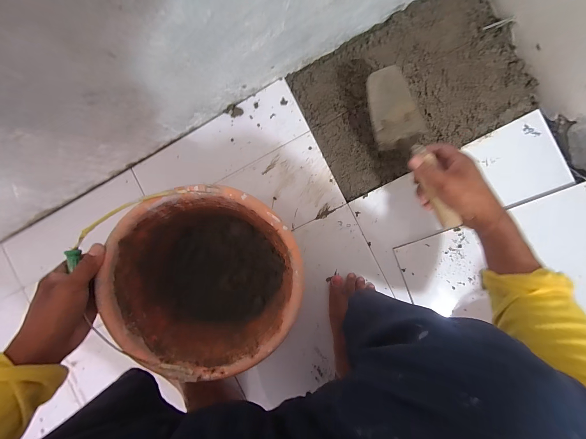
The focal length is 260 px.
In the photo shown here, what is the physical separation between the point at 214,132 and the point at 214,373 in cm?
46.0

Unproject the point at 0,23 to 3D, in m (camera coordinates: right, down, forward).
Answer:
(-0.264, -0.177, 0.233)

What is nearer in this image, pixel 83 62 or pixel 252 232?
pixel 83 62

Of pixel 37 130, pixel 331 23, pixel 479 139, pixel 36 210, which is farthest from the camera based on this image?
pixel 36 210

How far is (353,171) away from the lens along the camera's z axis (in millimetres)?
542

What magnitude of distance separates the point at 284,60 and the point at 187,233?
0.38 meters

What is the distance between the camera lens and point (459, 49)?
50.6 cm

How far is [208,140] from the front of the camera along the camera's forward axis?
1.869ft

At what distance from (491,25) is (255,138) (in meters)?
0.51

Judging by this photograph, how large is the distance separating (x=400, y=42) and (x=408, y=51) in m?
0.03

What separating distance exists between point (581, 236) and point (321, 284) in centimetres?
51.3

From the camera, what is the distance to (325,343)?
56.8cm

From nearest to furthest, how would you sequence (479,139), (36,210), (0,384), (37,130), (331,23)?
(0,384), (37,130), (331,23), (479,139), (36,210)

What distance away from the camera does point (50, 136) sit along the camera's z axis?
386 mm

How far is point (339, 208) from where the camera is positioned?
54.8 centimetres

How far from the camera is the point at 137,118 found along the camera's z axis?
0.45 meters

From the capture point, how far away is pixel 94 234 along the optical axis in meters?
0.36

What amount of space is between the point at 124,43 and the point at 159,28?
0.149ft

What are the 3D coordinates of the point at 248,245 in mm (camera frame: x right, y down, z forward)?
(-89, 51, 511)

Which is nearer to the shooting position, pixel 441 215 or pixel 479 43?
pixel 441 215

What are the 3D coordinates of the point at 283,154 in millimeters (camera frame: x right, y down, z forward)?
(-20, -140, 555)

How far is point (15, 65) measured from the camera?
0.27 meters

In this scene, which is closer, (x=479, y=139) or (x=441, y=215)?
(x=441, y=215)
